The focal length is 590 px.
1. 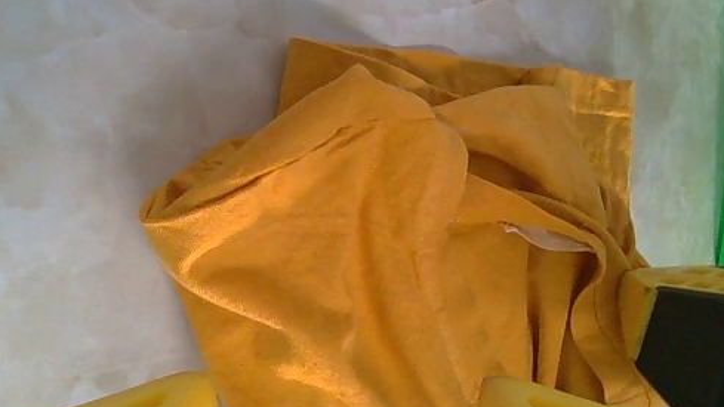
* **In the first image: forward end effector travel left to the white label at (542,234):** 14 centimetres
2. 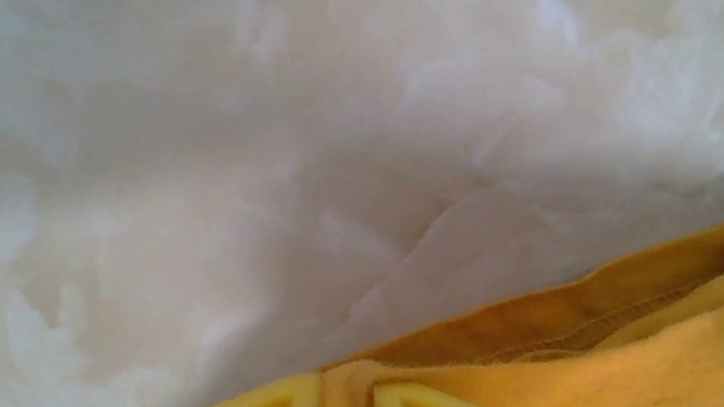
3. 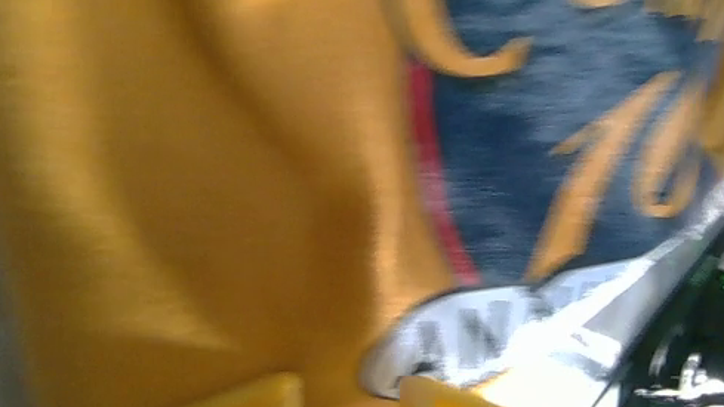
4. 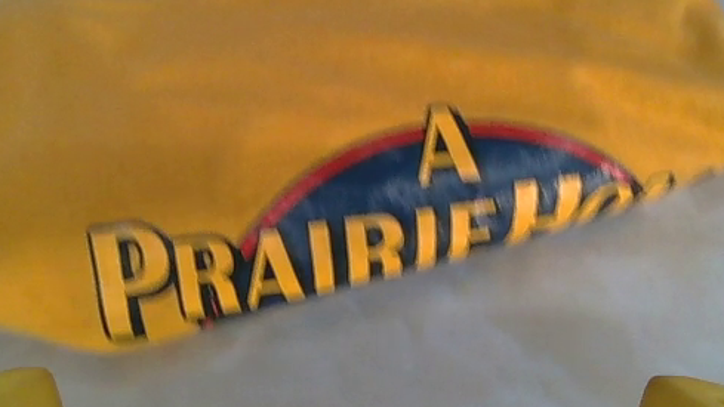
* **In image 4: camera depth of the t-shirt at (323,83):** 18 centimetres
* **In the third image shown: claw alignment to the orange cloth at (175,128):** 2 centimetres left and 5 centimetres up
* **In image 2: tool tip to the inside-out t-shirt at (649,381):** 8 centimetres
